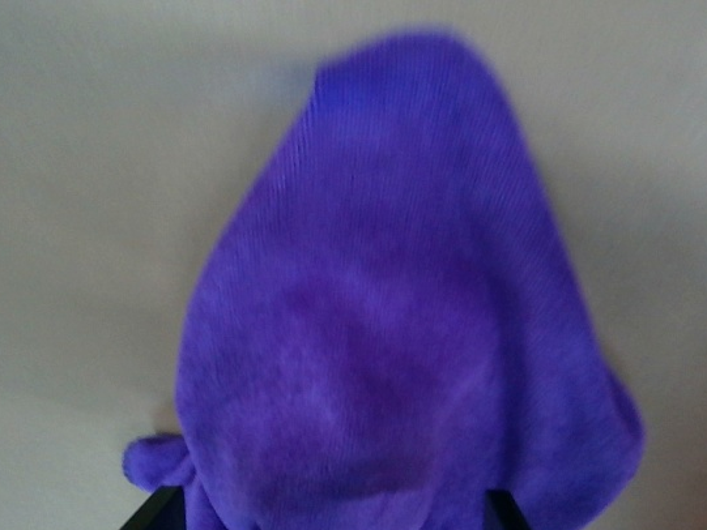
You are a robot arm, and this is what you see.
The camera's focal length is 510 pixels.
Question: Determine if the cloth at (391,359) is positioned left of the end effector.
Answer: No

